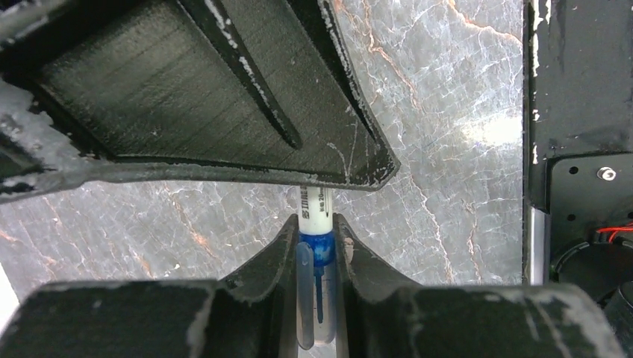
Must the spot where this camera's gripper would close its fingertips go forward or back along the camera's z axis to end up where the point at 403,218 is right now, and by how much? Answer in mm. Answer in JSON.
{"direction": "forward", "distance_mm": 155}

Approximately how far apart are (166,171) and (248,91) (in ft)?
0.089

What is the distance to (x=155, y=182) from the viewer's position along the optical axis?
1.194ft

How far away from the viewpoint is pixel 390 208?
0.997ft

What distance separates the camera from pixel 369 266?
0.087 meters

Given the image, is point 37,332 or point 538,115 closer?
point 37,332

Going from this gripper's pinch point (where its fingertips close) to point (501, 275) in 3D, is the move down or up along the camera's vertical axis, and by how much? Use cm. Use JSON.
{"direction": "down", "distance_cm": 7.0}

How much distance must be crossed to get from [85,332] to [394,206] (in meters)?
0.286

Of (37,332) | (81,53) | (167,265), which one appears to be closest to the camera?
(37,332)

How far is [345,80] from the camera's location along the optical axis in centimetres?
8.8

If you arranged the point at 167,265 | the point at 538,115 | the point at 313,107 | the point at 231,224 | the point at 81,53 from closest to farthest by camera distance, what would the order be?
the point at 81,53, the point at 313,107, the point at 538,115, the point at 231,224, the point at 167,265

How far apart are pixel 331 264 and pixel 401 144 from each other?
198mm

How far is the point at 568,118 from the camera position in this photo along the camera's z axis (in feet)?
0.803

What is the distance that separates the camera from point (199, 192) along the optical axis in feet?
1.155

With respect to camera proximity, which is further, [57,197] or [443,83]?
[57,197]

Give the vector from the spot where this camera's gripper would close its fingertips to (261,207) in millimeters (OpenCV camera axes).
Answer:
(-61, 10, 189)

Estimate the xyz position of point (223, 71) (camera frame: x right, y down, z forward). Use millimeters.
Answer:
(-23, -26, 75)

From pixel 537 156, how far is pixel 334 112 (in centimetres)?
23.9

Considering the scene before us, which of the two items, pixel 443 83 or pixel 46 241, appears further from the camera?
pixel 46 241

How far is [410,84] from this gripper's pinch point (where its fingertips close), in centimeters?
17.0

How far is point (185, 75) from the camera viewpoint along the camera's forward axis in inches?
2.81

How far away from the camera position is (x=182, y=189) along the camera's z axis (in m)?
0.357

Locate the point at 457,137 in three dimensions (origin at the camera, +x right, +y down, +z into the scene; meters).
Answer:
(0.114, -0.036, 0.270)

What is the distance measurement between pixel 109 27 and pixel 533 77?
27.6 centimetres

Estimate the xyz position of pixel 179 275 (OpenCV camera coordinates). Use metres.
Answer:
(-0.177, 0.119, 0.399)

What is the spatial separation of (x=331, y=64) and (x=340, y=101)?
1.1 centimetres

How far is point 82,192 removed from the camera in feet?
1.303
